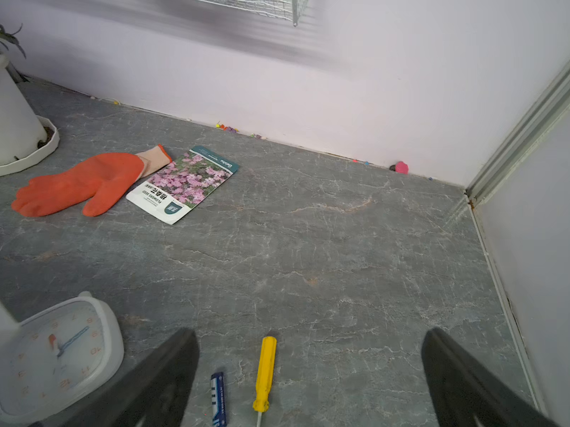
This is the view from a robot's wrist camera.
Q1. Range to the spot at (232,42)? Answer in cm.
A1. 48.7

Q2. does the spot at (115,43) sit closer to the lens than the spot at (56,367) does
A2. No.

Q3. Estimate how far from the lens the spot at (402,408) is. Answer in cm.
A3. 28.1

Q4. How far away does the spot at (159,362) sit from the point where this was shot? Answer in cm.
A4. 8.0

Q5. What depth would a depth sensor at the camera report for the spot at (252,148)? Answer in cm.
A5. 56.0

